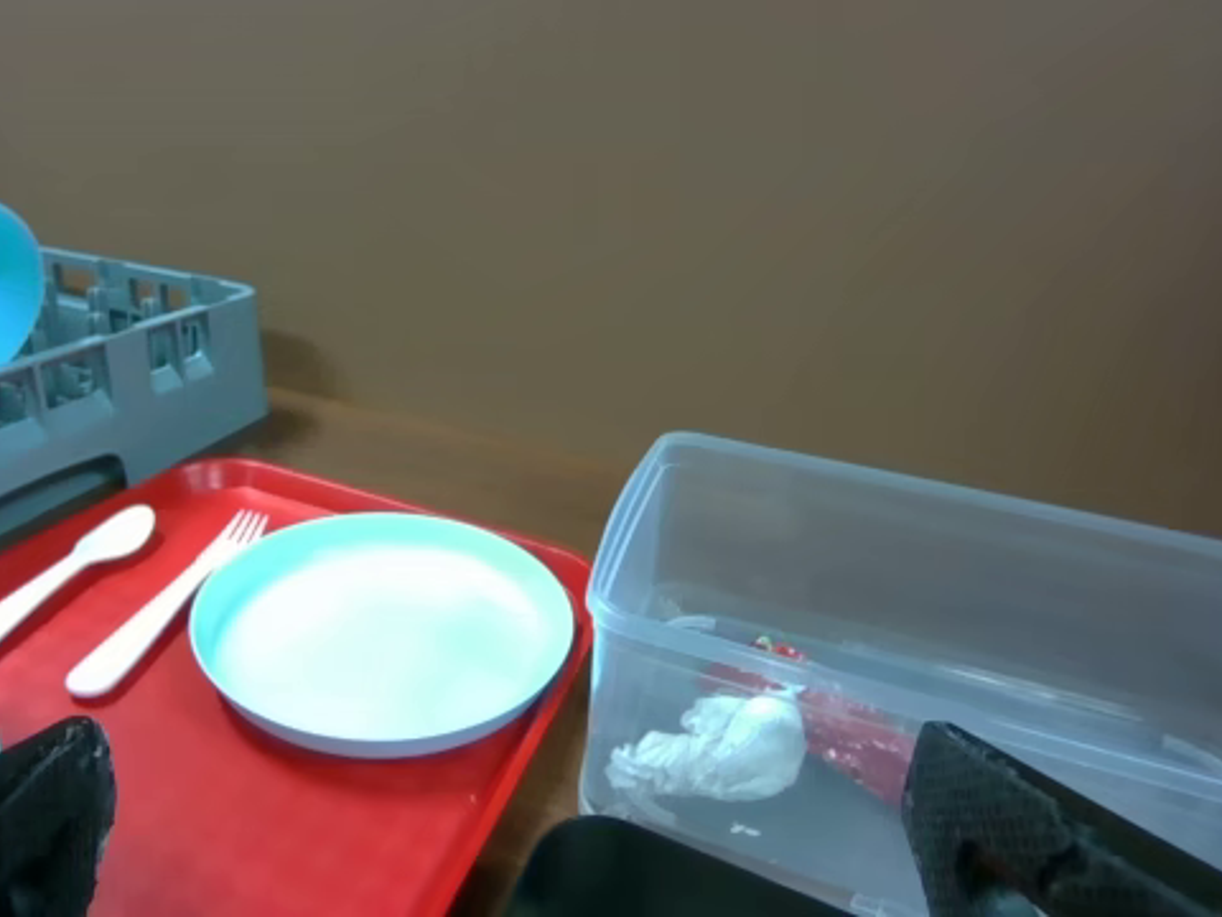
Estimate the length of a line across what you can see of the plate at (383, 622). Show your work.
Physical size ≈ 17.7 cm
Edges: (192, 635), (571, 635)
Apparent size = 571 - 192 = 379 px
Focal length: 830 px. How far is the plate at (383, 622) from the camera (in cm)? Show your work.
Depth = focal length · physical size / apparent size = 830 · 17.7 / 379 = 38.8 cm
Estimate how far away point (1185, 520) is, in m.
0.508
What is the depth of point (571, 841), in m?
0.265
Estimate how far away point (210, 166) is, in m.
0.664
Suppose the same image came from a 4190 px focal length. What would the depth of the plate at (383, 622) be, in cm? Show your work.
Depth = focal length · physical size / apparent size = 4190 · 17.7 / 379 = 195.7 cm
